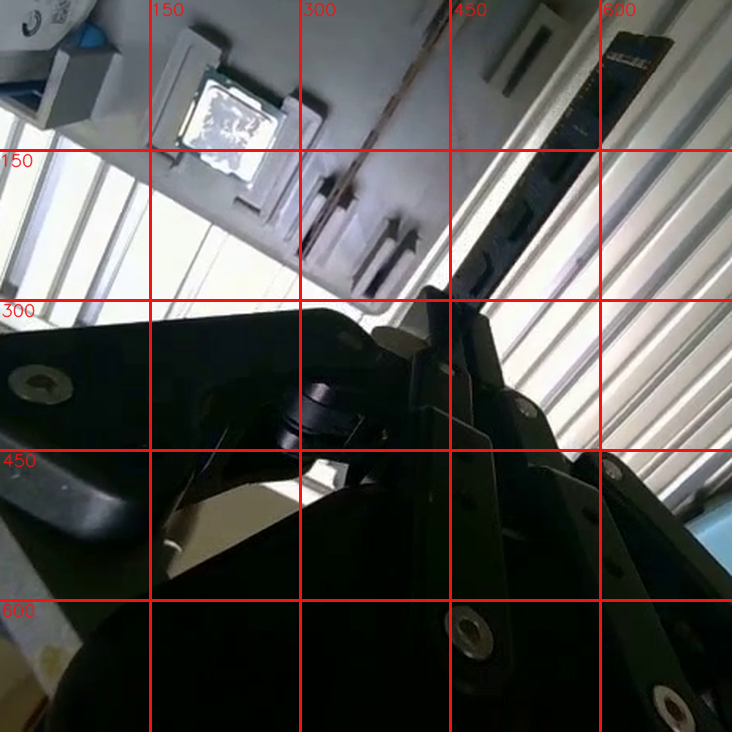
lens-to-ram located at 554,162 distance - 14.5 centimeters
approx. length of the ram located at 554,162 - 7.1 centimeters
